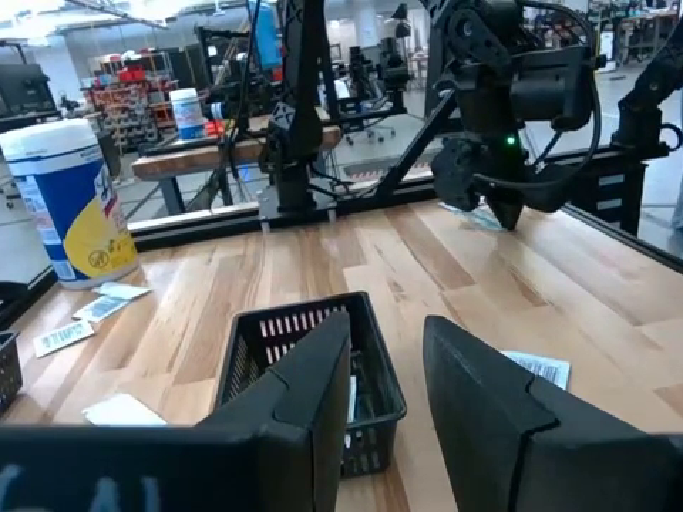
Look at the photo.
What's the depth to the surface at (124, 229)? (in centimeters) 65.8 centimeters.
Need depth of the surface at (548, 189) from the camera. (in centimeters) 47.1 centimeters.
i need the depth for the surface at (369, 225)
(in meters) 0.689 meters.
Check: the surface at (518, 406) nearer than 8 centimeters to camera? Yes.
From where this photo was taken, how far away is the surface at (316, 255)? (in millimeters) 619 millimeters.
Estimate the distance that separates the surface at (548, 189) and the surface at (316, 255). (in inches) 11.6 inches.
